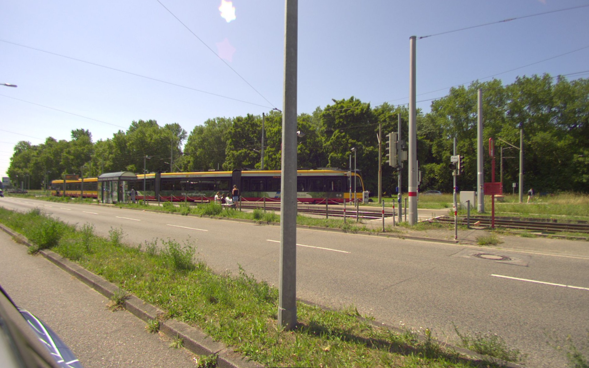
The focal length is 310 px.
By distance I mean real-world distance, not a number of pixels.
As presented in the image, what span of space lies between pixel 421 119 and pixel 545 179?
2552cm

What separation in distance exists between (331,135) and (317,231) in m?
38.8

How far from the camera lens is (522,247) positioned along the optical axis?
27.1 ft

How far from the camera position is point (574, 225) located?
538 inches

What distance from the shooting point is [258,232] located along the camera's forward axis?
11.8 meters

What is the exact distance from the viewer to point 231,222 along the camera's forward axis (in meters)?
15.6

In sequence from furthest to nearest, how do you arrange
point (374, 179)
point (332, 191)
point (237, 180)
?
point (374, 179)
point (237, 180)
point (332, 191)

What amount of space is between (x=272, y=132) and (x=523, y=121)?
48138mm

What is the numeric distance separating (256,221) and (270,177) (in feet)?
52.4

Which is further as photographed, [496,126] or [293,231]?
[496,126]

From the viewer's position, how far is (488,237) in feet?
30.0

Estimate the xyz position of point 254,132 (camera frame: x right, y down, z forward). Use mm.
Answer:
(-6762, -9477, 58457)

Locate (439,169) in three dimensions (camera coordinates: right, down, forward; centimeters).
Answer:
(3046, -271, 6245)

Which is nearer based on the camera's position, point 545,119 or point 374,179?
point 374,179

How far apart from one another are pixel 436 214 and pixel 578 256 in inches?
168

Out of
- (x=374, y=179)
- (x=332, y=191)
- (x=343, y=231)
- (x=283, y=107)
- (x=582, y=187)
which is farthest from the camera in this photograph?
(x=582, y=187)

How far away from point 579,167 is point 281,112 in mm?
71612

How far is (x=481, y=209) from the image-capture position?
1777 centimetres

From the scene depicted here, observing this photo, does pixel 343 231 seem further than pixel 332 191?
No

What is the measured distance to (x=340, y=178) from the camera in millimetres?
29056

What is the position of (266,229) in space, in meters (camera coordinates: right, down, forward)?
(-0.96, 1.89, 12.75)

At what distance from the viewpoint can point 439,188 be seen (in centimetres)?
6322

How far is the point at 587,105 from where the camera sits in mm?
58205
